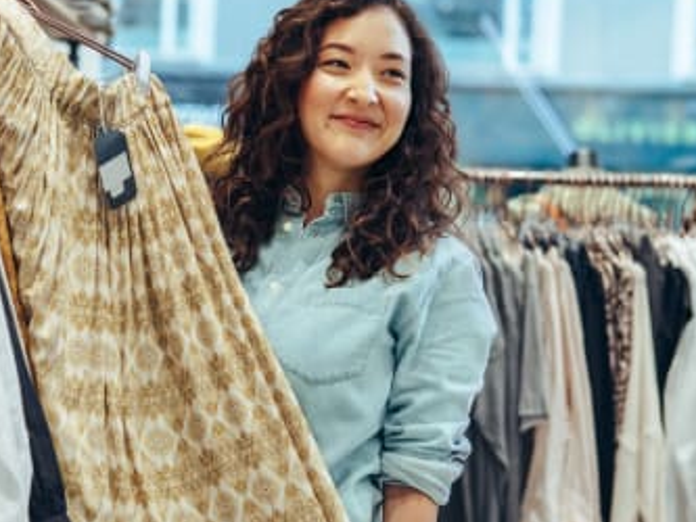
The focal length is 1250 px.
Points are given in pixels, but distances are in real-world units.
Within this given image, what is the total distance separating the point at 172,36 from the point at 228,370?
13.0 ft

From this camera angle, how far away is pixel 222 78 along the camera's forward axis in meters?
5.07

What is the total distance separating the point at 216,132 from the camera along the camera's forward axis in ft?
7.25

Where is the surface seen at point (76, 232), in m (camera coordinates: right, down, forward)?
(-0.28, -0.03, 1.29)

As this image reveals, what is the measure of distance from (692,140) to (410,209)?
12.2 feet

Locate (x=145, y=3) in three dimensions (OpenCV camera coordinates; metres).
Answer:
(-0.84, -1.07, 5.10)

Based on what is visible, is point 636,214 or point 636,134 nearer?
point 636,214

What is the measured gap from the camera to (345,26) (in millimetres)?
1575

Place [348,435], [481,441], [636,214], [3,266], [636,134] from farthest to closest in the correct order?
[636,134]
[636,214]
[481,441]
[348,435]
[3,266]

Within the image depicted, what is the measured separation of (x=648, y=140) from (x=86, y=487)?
13.8ft

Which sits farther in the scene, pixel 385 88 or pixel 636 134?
pixel 636 134

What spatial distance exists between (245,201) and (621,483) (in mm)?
1139

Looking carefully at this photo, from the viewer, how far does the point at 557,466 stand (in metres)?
2.37

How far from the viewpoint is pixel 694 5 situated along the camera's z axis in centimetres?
500

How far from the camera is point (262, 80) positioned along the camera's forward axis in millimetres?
1667

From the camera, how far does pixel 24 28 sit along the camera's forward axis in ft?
4.25

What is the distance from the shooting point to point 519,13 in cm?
503

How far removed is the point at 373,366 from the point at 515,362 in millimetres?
909

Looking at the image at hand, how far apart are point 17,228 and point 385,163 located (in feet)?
1.86

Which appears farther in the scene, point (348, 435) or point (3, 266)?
point (348, 435)

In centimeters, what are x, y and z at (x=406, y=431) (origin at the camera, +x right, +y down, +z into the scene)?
(7, 20, 150)

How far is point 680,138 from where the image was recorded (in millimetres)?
5038

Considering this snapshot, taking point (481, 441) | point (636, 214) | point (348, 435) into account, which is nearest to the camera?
point (348, 435)
